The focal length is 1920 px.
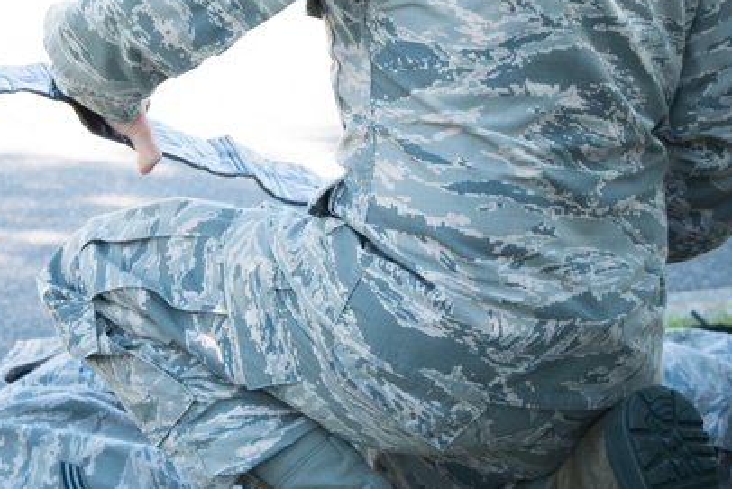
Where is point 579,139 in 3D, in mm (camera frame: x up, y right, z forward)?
(147, 300, 2686)

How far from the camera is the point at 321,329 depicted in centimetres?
276

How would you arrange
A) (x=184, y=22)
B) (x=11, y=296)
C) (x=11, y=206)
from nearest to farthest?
(x=184, y=22)
(x=11, y=296)
(x=11, y=206)

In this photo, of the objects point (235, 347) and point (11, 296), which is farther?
point (11, 296)

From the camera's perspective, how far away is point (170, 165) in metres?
7.12

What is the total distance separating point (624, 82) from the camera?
8.96ft

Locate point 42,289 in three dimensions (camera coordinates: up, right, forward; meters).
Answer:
(-0.07, -0.52, 3.13)

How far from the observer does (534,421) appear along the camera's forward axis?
9.12ft

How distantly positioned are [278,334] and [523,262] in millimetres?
394

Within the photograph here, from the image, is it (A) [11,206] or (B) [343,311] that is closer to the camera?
(B) [343,311]

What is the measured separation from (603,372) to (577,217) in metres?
0.24

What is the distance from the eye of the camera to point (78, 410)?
377 centimetres

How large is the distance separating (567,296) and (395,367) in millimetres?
259

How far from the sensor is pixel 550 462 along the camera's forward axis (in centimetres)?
291

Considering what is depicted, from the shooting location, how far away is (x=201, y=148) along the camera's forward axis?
335cm

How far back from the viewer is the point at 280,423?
2889 mm

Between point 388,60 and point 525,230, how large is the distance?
0.31 metres

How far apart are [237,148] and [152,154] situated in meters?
0.47

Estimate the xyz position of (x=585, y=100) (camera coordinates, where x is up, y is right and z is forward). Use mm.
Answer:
(203, 308, 2686)

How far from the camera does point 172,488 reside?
3.54 metres

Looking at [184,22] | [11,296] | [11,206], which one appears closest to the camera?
[184,22]

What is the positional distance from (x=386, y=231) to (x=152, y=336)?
1.56 feet

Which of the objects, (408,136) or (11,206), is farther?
(11,206)
